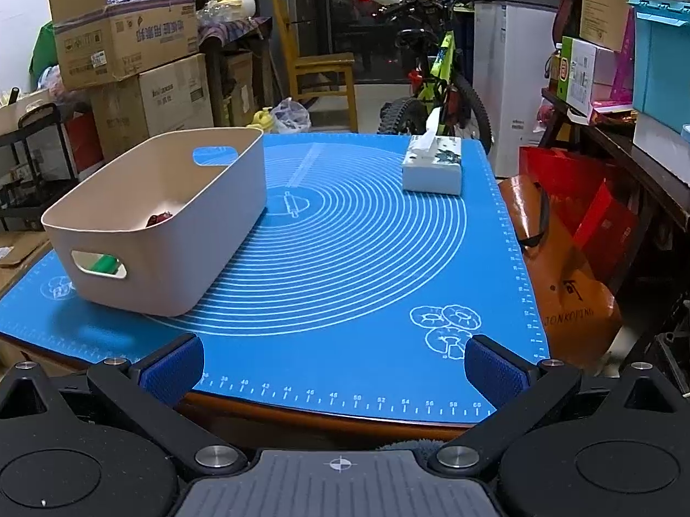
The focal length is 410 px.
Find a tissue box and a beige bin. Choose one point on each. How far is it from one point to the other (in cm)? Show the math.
Tissue box: pixel (435, 169), depth ≈ 60.0 cm
Beige bin: pixel (167, 263), depth ≈ 36.7 cm
Offset across the image ≈ 33.5 cm
Depth offset = 60.0 − 36.7 = 23.3 cm
Total distance = √(offset across the image² + depth offset²) = √(33.5² + 23.3²) = 40.8 cm
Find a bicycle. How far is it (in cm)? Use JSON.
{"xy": [438, 83], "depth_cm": 122.8}
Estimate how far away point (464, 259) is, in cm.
47.7
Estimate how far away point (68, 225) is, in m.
0.427
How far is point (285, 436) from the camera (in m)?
0.322
